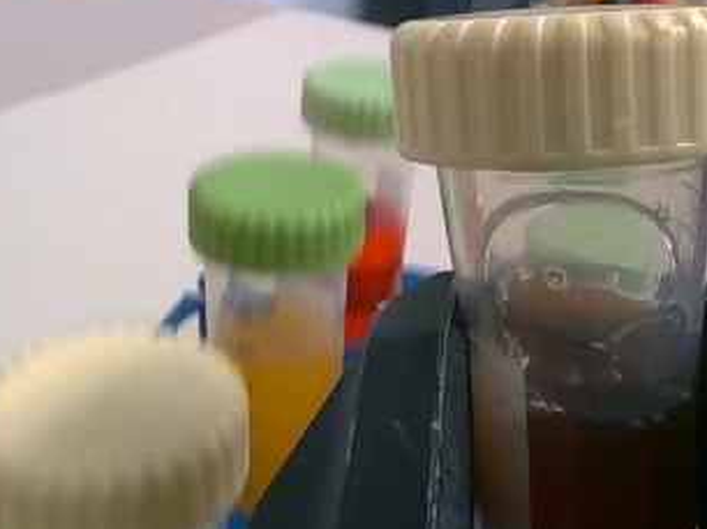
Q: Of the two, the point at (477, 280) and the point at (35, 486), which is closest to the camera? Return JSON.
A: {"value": "point at (477, 280)"}
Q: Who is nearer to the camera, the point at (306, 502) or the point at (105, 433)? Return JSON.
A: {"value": "point at (306, 502)"}
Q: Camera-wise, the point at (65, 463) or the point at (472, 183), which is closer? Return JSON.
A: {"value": "point at (472, 183)"}
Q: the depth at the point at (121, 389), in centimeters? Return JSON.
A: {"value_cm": 13.4}
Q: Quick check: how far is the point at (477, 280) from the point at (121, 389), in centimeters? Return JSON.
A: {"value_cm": 6.9}
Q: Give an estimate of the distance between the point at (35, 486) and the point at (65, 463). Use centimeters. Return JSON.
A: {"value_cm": 0.4}
